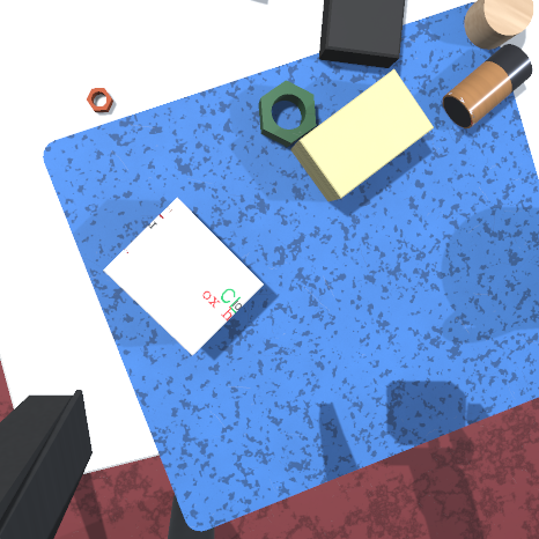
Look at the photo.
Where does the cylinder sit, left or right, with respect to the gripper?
Right.
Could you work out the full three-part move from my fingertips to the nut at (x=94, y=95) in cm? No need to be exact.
12 cm to the left, 2 cm up, 28 cm forward.
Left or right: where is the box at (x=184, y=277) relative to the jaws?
Left.
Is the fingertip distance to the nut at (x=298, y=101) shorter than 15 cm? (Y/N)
N.
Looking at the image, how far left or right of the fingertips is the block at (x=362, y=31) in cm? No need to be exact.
4 cm to the right.
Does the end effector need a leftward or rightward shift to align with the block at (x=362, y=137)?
Right.
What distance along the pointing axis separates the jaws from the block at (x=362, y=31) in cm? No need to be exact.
About 29 cm.
